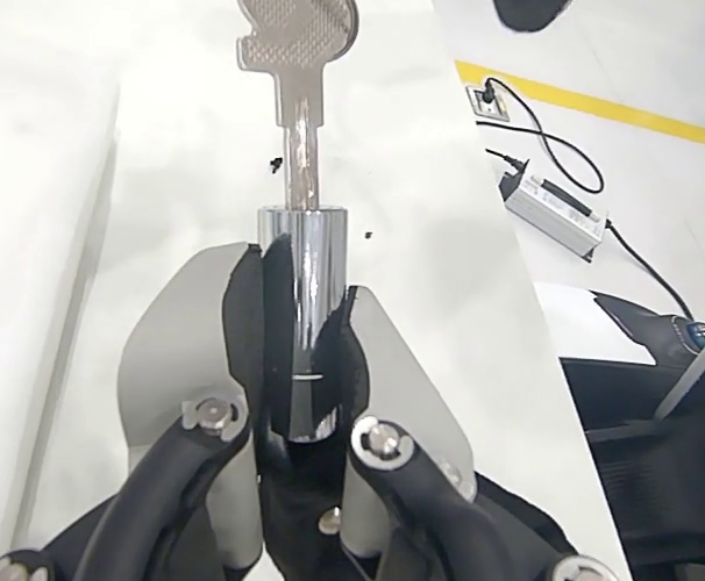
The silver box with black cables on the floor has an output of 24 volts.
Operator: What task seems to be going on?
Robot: Inserting or removing a key
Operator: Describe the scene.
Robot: A gripper with grey and black fingers holds a shiny metal cylinder with a key in its top end, over a white surface. To the right, a silver box with black cables sits on a pale floor near a socket and a yellow line. Part of a dark object is visible at the lower right.
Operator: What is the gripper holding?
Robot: A shiny silver cylinder
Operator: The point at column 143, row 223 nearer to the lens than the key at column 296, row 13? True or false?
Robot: False
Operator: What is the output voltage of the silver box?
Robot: 24 volts
